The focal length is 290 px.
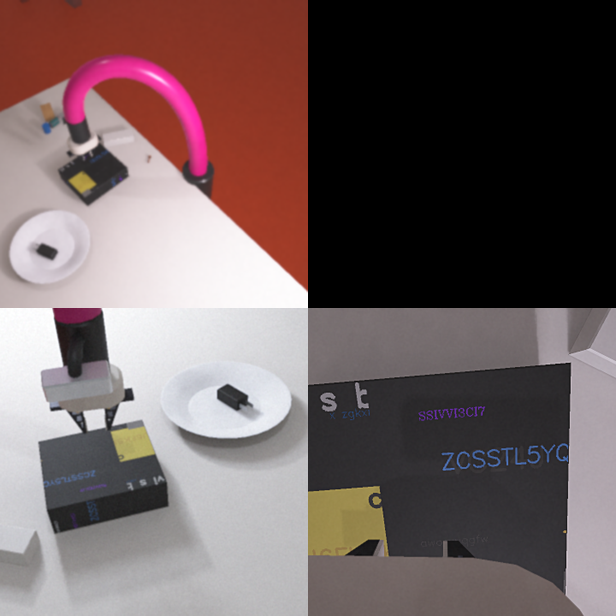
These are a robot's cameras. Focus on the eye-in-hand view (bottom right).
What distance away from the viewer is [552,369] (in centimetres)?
14.4

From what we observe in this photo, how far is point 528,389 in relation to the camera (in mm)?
145

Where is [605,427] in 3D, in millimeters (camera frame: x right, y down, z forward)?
(93, -23, 200)

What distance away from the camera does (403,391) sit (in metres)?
0.140

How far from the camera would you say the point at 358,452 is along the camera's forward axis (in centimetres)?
14.5

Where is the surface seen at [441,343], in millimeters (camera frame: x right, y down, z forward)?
(-13, -72, 179)

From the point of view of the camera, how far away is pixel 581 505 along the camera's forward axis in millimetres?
212

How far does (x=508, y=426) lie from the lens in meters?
0.149

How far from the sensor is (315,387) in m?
0.136

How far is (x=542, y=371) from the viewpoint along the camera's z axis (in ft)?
0.472

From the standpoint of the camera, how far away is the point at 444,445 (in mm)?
148

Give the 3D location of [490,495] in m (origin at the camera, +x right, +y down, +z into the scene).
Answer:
(0.015, 0.018, 0.157)

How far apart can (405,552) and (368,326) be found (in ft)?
0.442

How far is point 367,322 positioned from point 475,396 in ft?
0.284
